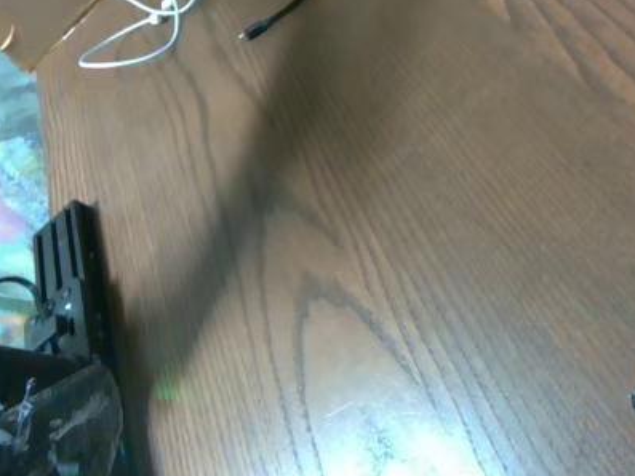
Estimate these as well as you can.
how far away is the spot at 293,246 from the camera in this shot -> 37.1 centimetres
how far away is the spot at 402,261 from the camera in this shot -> 31.7 centimetres
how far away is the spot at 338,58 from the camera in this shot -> 42.2 centimetres
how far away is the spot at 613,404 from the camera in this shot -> 22.8 centimetres
